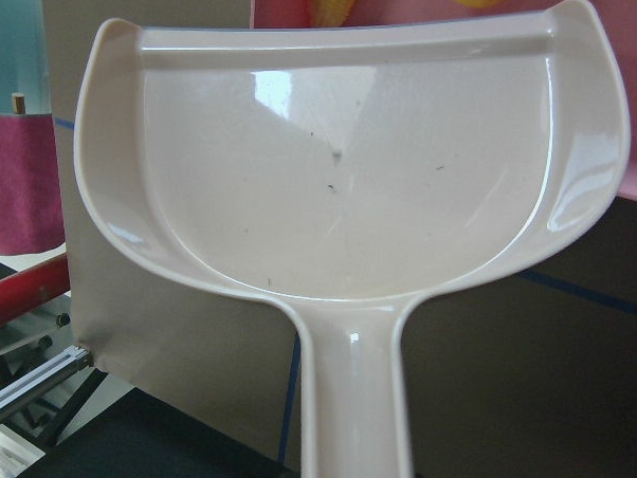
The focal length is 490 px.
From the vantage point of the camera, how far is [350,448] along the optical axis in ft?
0.41

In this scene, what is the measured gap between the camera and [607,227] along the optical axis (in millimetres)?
403

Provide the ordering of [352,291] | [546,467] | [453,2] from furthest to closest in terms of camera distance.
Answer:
1. [546,467]
2. [453,2]
3. [352,291]

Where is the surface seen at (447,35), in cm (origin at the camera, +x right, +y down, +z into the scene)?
(6.1, -9.6, 23.2)

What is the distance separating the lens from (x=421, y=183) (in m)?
0.22

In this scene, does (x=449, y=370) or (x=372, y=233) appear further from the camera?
(x=449, y=370)

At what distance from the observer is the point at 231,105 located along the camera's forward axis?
0.24m

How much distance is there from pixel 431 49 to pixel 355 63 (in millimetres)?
37

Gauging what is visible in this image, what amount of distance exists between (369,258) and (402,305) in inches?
2.60

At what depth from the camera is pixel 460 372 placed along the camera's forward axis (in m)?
0.52

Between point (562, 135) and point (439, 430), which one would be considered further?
point (439, 430)

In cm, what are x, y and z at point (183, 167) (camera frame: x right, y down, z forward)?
(-6.3, -3.4, 23.1)

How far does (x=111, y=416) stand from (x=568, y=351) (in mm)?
726

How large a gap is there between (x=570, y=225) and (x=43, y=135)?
2.364 feet

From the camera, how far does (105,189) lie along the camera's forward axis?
7.96 inches

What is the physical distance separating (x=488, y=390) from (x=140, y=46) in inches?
17.71

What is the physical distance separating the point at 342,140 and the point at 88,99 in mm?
113

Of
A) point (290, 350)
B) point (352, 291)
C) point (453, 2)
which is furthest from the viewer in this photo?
point (290, 350)

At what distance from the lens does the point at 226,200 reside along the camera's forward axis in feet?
0.74

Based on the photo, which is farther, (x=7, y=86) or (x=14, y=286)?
(x=14, y=286)

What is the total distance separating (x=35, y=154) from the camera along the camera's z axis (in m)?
0.70

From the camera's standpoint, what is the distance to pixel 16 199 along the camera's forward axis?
730 mm

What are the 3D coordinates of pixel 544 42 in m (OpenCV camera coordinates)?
(0.105, -0.092, 0.229)
